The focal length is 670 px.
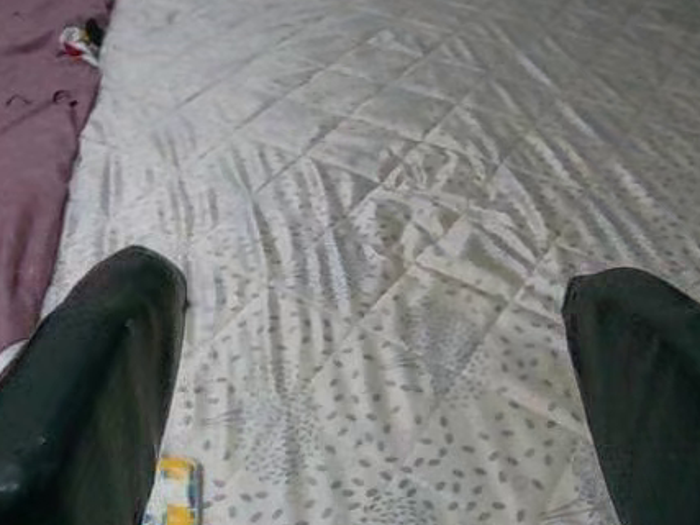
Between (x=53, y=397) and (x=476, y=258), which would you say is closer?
(x=53, y=397)

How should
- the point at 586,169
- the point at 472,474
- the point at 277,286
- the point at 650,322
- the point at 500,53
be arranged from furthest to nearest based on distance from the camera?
the point at 500,53 > the point at 586,169 > the point at 277,286 > the point at 472,474 > the point at 650,322

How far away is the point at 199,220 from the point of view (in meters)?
0.665

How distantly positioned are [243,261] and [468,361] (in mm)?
226

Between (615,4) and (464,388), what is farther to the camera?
(615,4)

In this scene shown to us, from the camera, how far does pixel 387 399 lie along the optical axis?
0.516m

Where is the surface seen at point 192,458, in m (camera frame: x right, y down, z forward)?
(-0.114, 0.141, 0.476)

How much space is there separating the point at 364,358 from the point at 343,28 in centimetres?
61.6

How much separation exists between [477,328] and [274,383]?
17.8cm

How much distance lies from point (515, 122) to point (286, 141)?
0.277 meters

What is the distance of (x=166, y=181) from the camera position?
712 mm

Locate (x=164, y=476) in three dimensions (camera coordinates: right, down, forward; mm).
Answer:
(-129, 148, 457)

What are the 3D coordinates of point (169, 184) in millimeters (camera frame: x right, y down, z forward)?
(-194, -84, 707)

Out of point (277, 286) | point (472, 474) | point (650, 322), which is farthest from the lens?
point (277, 286)

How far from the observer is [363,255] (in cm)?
63.3

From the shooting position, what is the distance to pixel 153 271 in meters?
0.088

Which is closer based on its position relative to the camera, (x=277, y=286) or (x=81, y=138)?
(x=277, y=286)

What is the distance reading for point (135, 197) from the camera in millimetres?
690

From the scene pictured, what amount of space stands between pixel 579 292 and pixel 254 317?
0.485 metres

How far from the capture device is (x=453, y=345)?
55.7 cm

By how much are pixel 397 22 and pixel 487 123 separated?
0.297 metres

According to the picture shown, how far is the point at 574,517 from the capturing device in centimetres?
45.3

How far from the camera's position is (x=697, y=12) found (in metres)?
1.066
